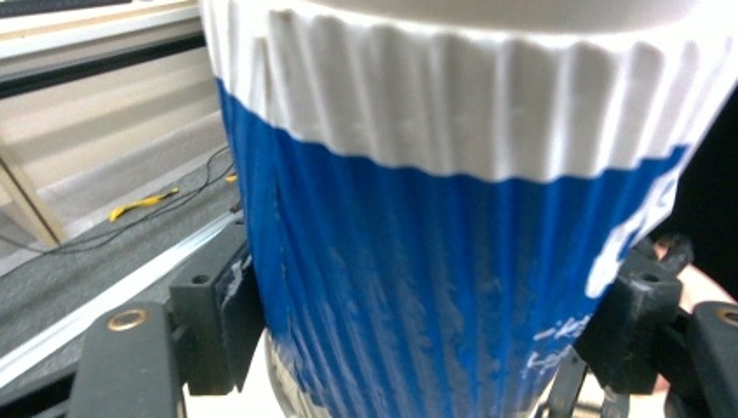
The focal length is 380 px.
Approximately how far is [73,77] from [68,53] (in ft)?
0.491

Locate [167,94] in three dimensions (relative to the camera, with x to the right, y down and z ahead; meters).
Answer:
(-0.835, -0.474, 1.556)

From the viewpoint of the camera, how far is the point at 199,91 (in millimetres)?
1678

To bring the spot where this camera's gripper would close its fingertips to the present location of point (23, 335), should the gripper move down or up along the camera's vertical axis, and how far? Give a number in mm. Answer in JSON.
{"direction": "down", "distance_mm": 372}

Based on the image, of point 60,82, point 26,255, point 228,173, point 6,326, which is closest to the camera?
point 60,82

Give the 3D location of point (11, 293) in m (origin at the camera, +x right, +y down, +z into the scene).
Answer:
(-1.171, 0.276, 1.228)

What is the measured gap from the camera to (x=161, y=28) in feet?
3.967

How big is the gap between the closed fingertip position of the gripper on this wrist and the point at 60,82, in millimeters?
1188

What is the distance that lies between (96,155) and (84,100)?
219mm

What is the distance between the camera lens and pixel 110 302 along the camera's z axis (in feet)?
3.935

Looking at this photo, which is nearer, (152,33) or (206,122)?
(152,33)

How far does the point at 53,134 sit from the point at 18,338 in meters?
0.651

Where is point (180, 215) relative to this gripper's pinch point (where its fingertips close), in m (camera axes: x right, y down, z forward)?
(-0.794, 0.017, 1.446)

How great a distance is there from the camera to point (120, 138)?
146.6 cm

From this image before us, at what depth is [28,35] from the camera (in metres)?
0.994

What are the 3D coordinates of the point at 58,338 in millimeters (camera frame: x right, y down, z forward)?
(-909, 378, 1094)

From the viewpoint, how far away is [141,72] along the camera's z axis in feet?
4.663

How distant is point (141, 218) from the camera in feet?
5.005

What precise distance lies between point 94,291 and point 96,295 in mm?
20

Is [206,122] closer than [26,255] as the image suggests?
No

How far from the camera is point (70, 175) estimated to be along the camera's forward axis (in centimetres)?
136.5

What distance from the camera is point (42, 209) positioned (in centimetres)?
131.7

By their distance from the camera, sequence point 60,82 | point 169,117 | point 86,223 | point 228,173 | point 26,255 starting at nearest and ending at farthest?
1. point 60,82
2. point 26,255
3. point 86,223
4. point 169,117
5. point 228,173

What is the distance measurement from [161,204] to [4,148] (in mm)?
528

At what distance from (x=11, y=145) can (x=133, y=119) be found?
0.389 meters

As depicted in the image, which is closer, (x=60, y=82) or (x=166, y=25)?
(x=60, y=82)
